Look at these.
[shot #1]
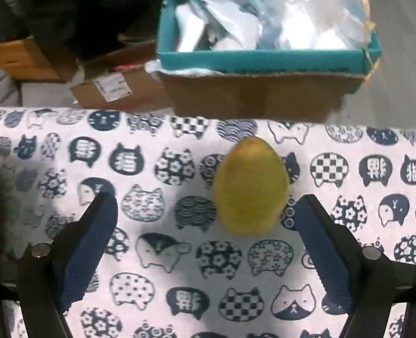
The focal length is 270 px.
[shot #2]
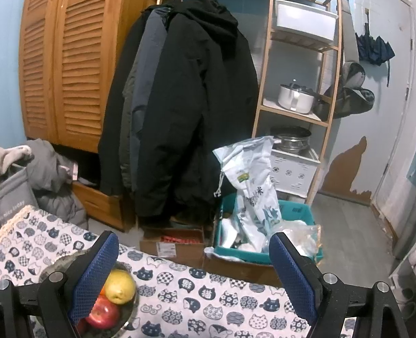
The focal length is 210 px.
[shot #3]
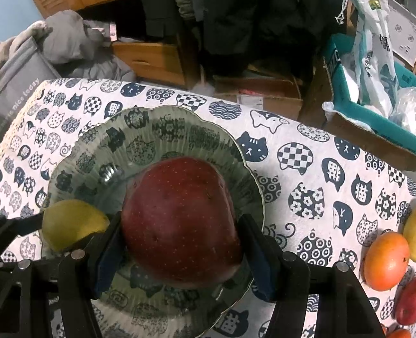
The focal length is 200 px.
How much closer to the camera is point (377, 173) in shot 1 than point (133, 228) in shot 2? 0.790 m.
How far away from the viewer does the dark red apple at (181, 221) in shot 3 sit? 0.077 m.
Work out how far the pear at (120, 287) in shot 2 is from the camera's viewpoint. 0.305 m.
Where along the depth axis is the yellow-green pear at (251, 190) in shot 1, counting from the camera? 0.200 m.
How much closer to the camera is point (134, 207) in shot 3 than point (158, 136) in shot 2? 0.497 m.
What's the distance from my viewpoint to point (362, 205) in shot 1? 0.238 m.
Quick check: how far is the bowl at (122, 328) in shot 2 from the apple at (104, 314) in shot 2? 0.040 m.
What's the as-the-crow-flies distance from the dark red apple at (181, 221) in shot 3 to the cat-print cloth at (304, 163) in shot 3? 0.164 m.
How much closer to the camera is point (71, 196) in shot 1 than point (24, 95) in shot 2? 0.544 m.
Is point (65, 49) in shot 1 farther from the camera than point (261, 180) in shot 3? Yes.
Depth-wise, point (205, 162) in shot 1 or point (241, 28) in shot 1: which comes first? Point (205, 162) in shot 1.
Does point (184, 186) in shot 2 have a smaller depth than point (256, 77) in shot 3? No.
